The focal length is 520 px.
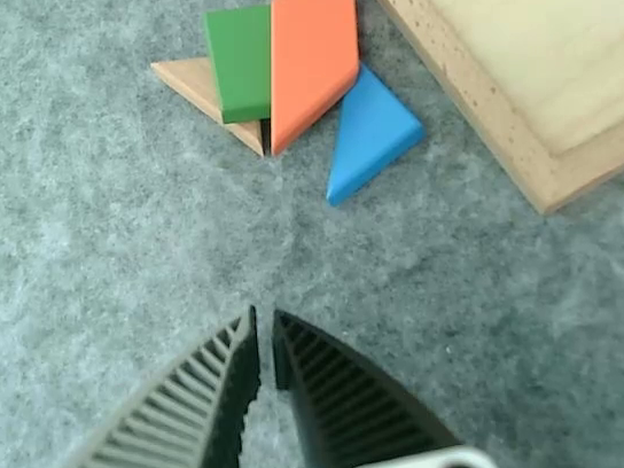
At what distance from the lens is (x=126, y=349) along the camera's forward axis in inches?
5.80

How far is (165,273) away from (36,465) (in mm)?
65

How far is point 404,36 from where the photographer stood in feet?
0.504

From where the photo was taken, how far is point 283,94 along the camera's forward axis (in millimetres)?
144

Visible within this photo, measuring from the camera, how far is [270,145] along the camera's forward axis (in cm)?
15.2

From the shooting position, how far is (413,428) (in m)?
0.088

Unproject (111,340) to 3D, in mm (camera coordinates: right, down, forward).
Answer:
(-57, 30, 148)

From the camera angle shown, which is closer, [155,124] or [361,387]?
[361,387]

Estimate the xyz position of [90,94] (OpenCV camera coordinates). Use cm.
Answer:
(-7.2, -4.5, 16.9)

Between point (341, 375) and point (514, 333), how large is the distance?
55 millimetres

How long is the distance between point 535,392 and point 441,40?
0.096 m

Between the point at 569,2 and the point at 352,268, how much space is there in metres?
0.092

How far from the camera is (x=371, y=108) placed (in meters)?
0.144

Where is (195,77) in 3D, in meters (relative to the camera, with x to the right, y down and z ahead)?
(-0.034, -0.046, 0.154)

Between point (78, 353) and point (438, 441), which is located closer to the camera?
point (438, 441)

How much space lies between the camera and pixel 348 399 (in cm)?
9.5

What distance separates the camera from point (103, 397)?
0.146m

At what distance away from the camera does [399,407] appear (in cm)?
9.2

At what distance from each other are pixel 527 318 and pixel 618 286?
23 mm

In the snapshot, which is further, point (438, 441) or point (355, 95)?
point (355, 95)

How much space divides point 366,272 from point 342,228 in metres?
0.014
